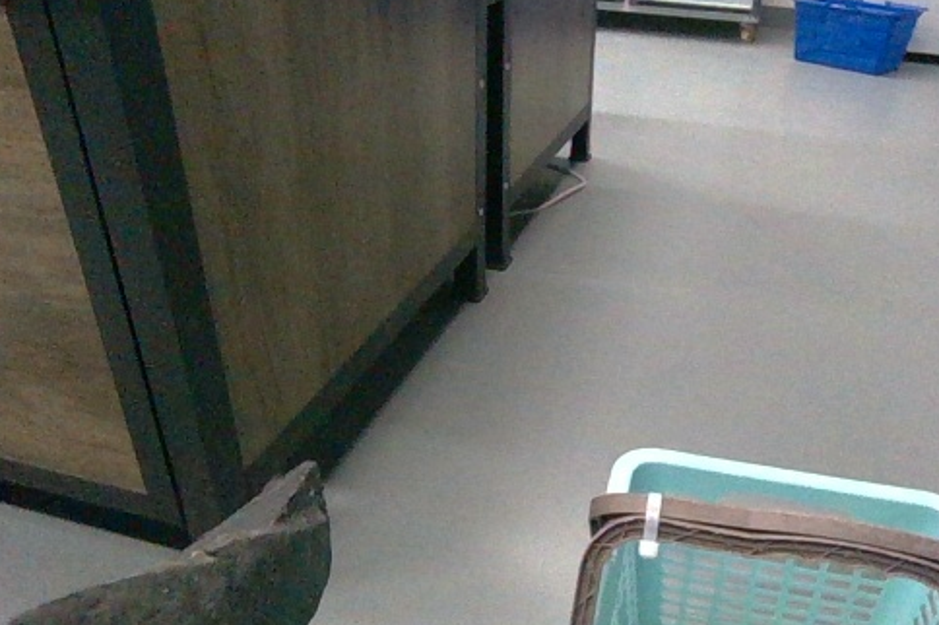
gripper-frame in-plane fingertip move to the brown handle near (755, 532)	right by 10 cm and down by 26 cm
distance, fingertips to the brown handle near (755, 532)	37 cm
